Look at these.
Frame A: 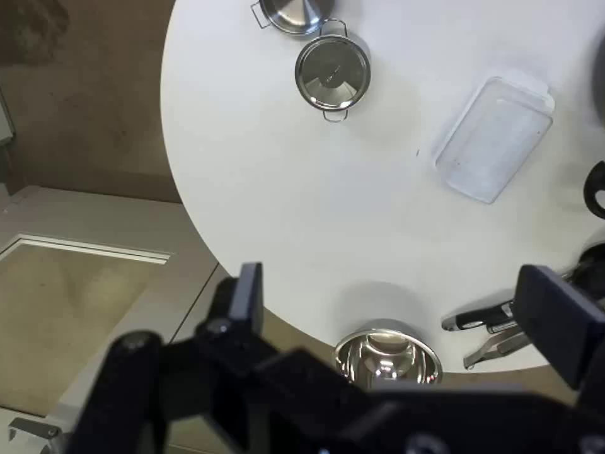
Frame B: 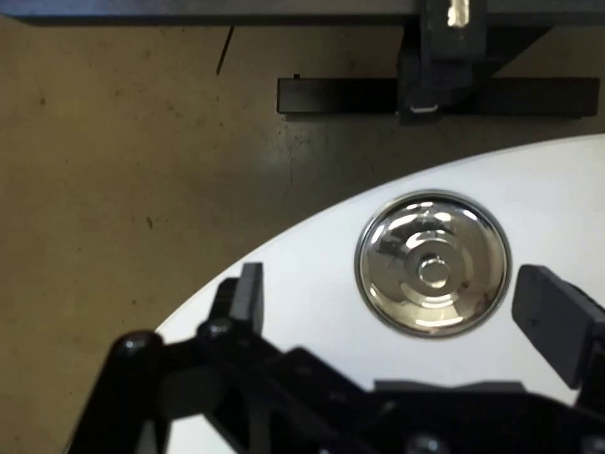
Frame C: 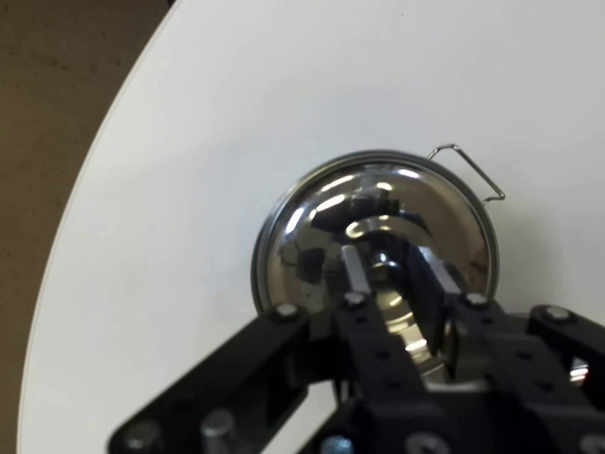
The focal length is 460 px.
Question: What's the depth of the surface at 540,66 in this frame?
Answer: Approximately 0.215 m

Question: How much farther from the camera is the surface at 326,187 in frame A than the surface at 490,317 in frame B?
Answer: 0.484 m

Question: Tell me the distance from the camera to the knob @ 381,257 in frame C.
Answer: Approximately 0.170 m

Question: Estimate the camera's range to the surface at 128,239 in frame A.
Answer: Approximately 1.592 m

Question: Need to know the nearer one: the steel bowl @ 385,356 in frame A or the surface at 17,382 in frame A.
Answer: The steel bowl @ 385,356 in frame A

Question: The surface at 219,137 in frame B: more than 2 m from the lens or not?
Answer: Nope

